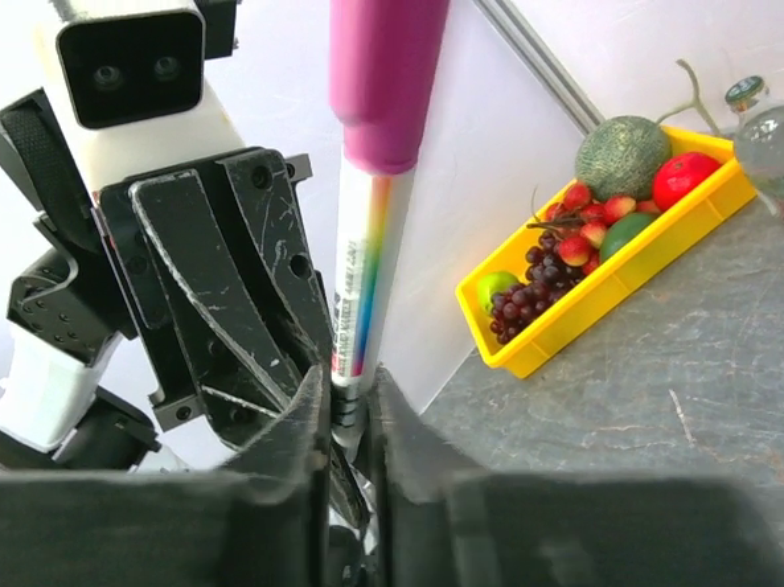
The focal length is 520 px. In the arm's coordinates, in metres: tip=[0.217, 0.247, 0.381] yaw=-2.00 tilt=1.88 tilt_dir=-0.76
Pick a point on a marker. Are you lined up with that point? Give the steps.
Marker: pixel (385, 40)
Spot straight below the gripper: below the picture
Offset right in the picture: about 0.064 m
Offset up in the picture: about -0.063 m, ignoring height (the point only appears above the landing spot because of the viewpoint)
Picture right, in the arm's axes = (cos(yaw), sin(yaw)) = (cos(-2.00), sin(-2.00)) = (-0.416, -0.909)
Picture up, in the arm's axes = (-sin(yaw), cos(yaw)) = (0.909, -0.416)
Move = offset right * picture right + offset up * picture up = 0.064 * (-0.416, -0.909) + (-0.063) * (0.909, -0.416) = (-0.084, -0.032) m
Goal = tip + move = (0.217, 0.247) + (-0.084, -0.032) = (0.133, 0.215) m
Length of the move = sqrt((-0.084)^2 + (-0.032)^2) = 0.090 m
Lined up (within 0.02 m)? 0.090 >= 0.02, so no
